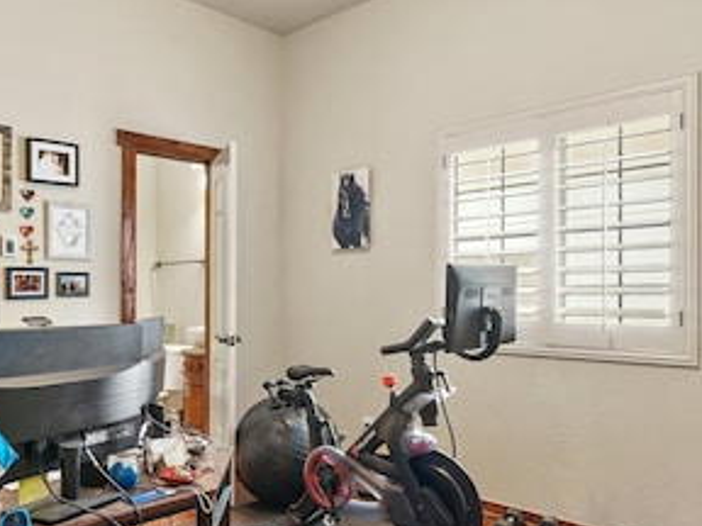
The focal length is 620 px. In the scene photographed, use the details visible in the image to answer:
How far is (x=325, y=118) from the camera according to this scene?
447 centimetres

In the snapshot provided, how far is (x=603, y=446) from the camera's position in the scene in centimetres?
317

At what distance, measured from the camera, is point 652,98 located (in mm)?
3128

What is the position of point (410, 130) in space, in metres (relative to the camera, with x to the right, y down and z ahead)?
(0.33, -0.81, 4.00)

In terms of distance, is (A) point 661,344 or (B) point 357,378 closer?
(A) point 661,344

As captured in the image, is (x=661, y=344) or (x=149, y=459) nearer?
(x=149, y=459)

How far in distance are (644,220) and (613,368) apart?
2.35 feet

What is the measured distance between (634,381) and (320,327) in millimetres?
2025

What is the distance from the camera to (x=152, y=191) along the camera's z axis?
18.3 ft

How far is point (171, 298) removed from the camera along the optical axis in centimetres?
548

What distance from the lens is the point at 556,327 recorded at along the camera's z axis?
332cm

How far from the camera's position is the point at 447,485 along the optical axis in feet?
8.28

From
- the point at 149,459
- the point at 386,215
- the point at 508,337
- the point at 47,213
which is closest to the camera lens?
the point at 149,459

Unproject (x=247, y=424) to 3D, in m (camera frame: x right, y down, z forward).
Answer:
(-0.60, 0.92, 3.39)

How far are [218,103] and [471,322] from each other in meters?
2.57

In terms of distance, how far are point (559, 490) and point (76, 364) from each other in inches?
107

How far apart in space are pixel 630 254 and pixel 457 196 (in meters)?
0.99

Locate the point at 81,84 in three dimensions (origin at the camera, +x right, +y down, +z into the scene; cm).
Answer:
(-156, -102, 346)

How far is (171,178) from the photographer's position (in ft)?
18.0

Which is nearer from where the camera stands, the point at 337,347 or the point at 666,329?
the point at 666,329

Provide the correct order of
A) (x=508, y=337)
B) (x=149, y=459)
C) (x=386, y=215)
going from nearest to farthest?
(x=149, y=459) → (x=508, y=337) → (x=386, y=215)

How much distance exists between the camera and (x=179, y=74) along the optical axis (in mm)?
4012

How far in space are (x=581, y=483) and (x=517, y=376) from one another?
600 millimetres
